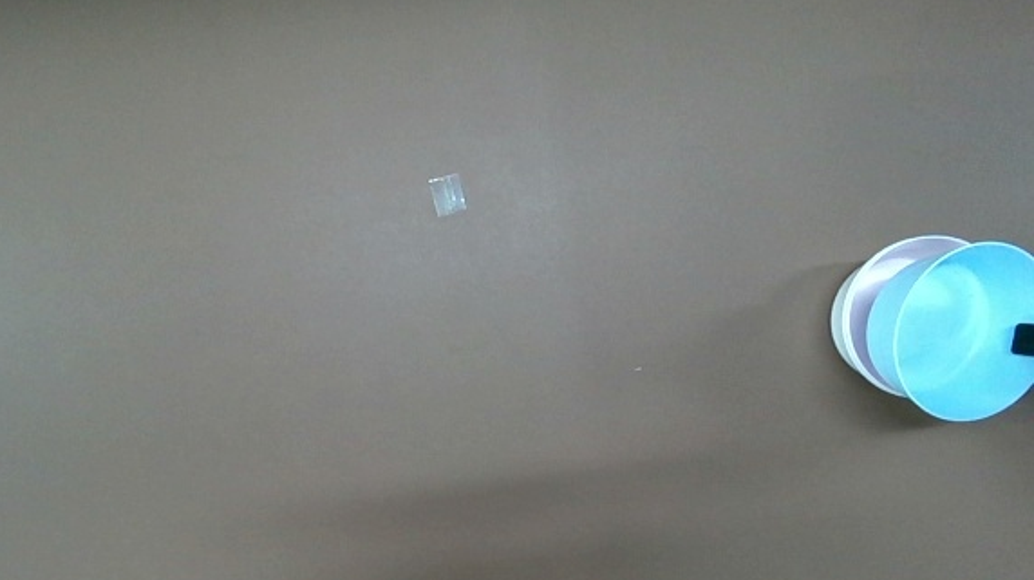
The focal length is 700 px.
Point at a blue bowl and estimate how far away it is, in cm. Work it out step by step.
Pixel: (944, 320)
Edge pixels: (950, 253), (950, 420)
Size in the image = 420 − 253 = 167 px
Physical size ≈ 12.3 cm
Depth = focal length × physical size ÷ size in the image = 700 × 12.3 ÷ 167 = 51.6 cm
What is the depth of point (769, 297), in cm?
54.2
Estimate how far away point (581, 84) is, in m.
0.533
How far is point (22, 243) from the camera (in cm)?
56.8
